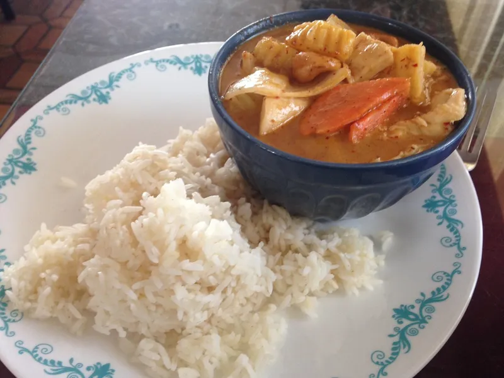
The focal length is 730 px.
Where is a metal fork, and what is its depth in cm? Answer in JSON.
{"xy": [479, 124], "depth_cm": 44.2}
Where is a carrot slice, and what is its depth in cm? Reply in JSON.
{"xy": [349, 104], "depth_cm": 31.7}
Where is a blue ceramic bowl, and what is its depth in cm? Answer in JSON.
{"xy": [329, 177], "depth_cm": 30.4}
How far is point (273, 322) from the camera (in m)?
0.32
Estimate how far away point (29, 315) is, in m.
0.32
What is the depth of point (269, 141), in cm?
31.5
